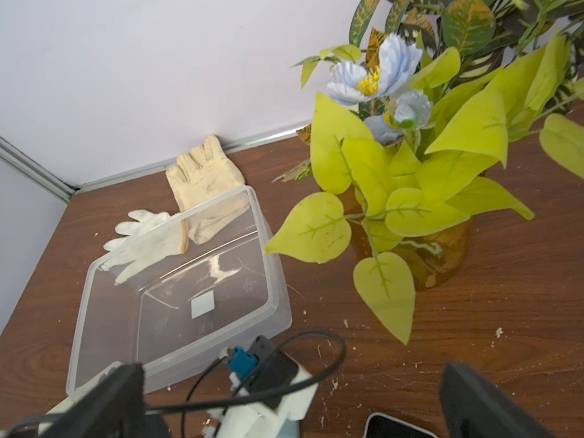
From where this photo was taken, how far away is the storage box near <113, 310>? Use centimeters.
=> About 51.4 centimeters.
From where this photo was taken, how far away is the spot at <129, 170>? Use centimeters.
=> About 76.2 centimeters.
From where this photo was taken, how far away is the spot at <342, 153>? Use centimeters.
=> About 22.6 centimeters.
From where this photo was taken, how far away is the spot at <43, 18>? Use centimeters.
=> About 47.6 centimeters.
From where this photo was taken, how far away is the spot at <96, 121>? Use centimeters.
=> About 64.4 centimeters.
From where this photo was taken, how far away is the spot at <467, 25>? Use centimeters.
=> About 28.0 centimeters.
